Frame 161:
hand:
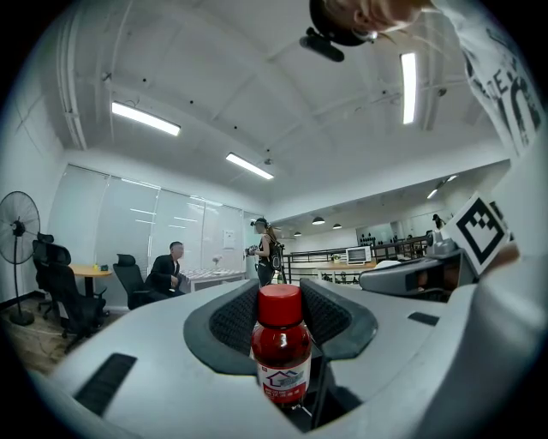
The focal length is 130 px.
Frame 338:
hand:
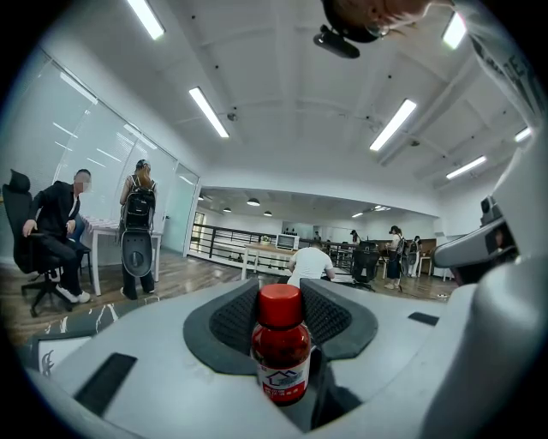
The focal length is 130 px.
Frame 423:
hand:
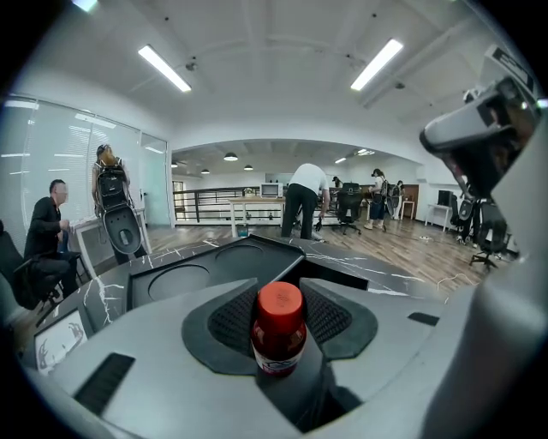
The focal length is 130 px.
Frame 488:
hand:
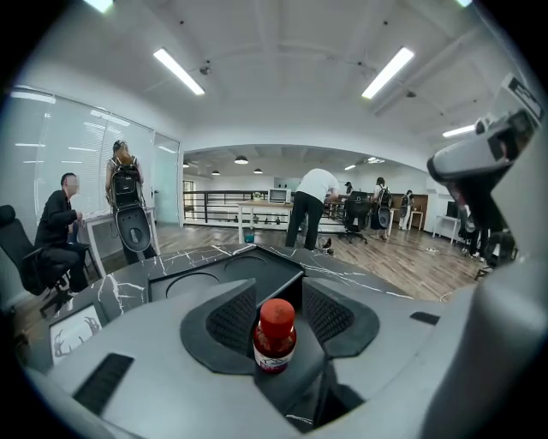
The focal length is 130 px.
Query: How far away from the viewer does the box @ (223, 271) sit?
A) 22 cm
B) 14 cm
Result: A
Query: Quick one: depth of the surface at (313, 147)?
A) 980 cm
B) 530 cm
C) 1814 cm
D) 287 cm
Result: D
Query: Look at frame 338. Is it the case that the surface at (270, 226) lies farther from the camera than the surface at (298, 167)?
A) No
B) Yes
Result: B
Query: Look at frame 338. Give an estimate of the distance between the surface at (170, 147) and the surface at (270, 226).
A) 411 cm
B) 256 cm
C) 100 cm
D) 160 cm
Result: A
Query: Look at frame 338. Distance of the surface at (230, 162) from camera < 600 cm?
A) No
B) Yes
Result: B
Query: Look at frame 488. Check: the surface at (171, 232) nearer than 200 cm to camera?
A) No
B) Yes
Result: A
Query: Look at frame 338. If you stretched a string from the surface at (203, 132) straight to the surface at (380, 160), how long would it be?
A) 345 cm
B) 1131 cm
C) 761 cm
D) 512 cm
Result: D
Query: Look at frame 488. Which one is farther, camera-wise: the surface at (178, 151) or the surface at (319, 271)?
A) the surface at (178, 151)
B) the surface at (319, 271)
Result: A
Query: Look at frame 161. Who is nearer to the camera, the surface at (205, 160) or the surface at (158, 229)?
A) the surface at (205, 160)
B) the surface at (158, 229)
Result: B
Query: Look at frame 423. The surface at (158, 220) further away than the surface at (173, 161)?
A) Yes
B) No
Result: B
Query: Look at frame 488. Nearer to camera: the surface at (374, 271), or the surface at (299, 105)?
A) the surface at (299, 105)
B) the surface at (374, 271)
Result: B
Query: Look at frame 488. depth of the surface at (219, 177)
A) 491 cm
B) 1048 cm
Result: A
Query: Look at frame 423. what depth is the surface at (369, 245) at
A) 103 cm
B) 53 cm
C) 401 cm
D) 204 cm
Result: D
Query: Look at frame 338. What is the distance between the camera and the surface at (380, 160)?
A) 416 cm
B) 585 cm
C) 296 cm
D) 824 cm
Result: C
